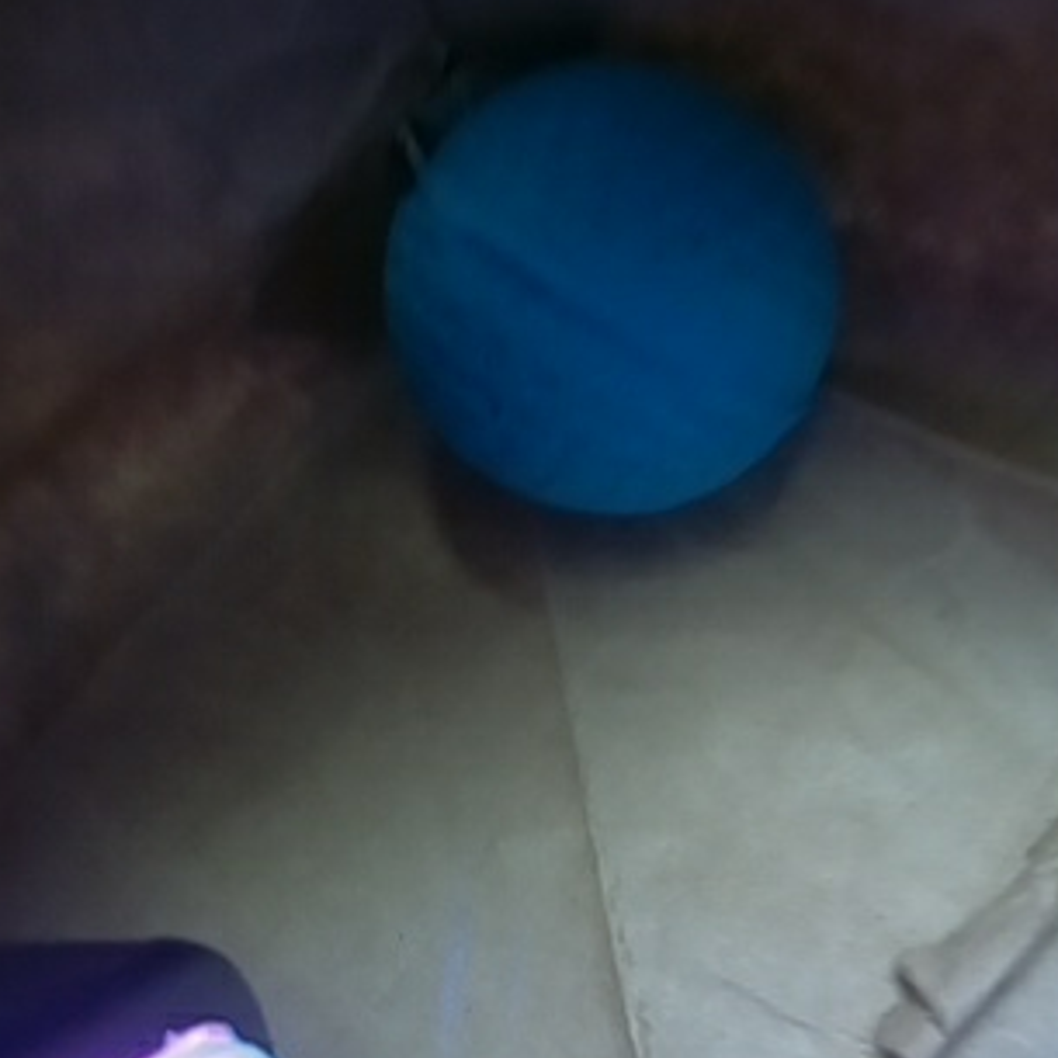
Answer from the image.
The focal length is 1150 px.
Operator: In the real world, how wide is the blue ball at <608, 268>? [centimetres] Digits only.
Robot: 3.8
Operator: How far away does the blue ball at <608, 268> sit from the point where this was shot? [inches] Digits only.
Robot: 3.6
